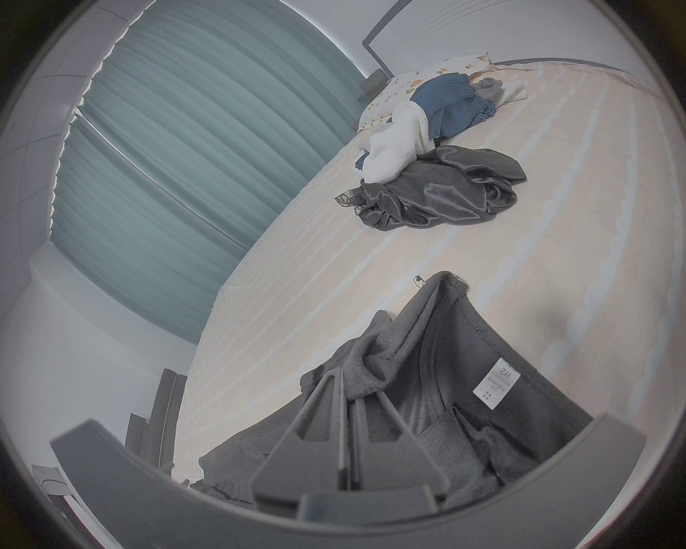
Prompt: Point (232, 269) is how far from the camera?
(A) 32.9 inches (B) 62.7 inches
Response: (B)

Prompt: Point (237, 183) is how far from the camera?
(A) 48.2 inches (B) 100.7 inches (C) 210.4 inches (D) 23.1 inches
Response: (A)

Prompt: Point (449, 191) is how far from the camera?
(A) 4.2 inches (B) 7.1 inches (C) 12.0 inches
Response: (B)

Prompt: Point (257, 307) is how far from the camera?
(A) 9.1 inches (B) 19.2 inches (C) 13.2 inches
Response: (B)

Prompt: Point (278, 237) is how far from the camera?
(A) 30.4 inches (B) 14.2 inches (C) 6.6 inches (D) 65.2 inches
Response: (A)

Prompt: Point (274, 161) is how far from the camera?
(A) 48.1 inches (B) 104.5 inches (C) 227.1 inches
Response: (A)

